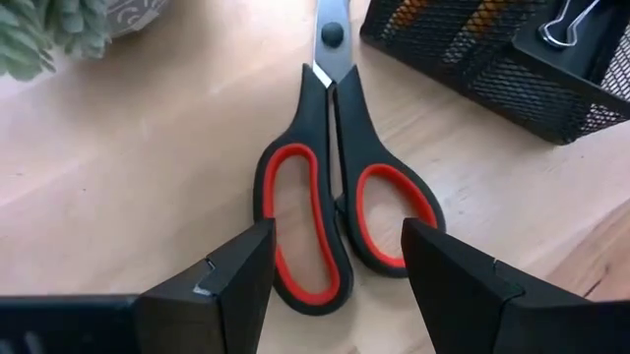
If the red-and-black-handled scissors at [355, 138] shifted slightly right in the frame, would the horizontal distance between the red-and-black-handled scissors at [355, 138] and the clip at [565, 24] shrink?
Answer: Yes.
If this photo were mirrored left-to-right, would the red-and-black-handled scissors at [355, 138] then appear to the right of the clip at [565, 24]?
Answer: Yes.
